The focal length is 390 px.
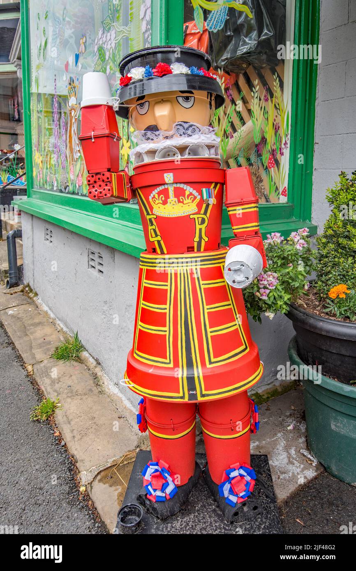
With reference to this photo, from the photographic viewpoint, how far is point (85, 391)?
3002 mm

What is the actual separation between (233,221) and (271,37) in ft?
6.04

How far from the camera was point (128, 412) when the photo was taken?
2674 mm

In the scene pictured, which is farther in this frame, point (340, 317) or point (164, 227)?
point (340, 317)

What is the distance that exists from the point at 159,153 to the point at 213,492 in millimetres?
1550

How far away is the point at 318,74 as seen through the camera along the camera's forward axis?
2713 millimetres

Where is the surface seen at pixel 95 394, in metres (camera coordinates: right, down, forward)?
(-0.63, 0.83, 2.96)

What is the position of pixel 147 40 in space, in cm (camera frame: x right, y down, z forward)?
(-17, -136, 215)

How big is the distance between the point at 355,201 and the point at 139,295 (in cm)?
118

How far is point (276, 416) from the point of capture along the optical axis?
256cm

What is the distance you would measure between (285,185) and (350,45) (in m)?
0.95

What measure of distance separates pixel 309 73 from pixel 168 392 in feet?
7.89

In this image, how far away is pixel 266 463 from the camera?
2041 millimetres

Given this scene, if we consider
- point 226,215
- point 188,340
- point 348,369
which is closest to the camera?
point 188,340

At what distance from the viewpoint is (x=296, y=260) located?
1967mm

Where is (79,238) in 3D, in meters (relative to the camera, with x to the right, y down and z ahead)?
(-0.88, -0.42, 3.46)

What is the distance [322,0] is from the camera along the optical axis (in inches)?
104

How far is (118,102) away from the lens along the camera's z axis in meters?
1.62

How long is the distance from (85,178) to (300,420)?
2.63 meters

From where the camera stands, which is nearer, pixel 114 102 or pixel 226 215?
pixel 114 102

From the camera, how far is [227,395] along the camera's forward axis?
5.16 feet

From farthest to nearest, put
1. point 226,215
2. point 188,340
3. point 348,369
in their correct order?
point 226,215, point 348,369, point 188,340
